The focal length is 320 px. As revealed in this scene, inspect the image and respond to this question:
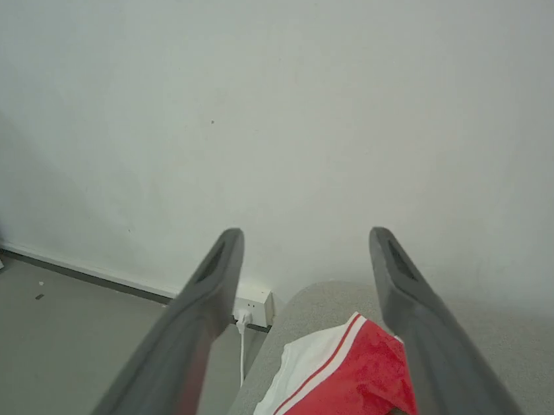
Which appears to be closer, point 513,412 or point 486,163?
point 513,412

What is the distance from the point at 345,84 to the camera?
0.487 m

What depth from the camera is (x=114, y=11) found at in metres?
0.586

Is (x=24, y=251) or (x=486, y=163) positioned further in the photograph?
(x=24, y=251)

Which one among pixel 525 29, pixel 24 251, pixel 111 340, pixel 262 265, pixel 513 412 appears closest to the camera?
pixel 513 412

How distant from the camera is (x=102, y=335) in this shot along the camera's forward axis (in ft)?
3.149

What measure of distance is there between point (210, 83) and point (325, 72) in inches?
8.40

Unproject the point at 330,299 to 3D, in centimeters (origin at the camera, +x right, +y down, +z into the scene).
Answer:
(8.3, 14.5, 51.4)

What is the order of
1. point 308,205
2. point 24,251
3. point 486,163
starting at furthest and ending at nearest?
point 24,251 > point 308,205 > point 486,163

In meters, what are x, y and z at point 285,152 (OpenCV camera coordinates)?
(0.015, -0.100, 0.597)

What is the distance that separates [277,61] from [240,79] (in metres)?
0.077

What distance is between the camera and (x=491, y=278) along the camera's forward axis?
21.78 inches

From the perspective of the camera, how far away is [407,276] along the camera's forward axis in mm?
81

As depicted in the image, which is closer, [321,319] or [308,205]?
[321,319]

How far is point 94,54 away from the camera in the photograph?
0.655 meters

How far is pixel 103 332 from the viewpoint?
0.967 meters

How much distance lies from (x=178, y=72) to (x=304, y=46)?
9.70 inches

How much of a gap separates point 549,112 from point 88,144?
90.7 centimetres

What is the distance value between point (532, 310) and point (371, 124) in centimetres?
45.6

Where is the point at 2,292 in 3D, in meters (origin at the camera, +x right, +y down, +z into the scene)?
(-0.869, 0.268, 1.124)

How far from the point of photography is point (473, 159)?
46.5 cm

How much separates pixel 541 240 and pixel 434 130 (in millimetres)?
255

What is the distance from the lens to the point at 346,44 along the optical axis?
0.457m
